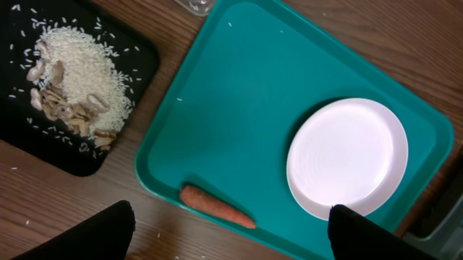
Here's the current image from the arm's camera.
### How big is the gap between the gripper tips and the white plate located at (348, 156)?
[a] 12.3 inches
[b] 6.1 inches
[c] 25.0 inches
a

### How far should the end effector advance along its axis to be level with the carrot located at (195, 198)?
[a] 19.0 inches
[b] 6.8 inches
[c] 4.0 inches
[d] 11.3 inches
b

### How much do the fingers need to go left or right to get in line with the carrot?
[a] right by 1.9 inches
[b] left by 1.9 inches
b

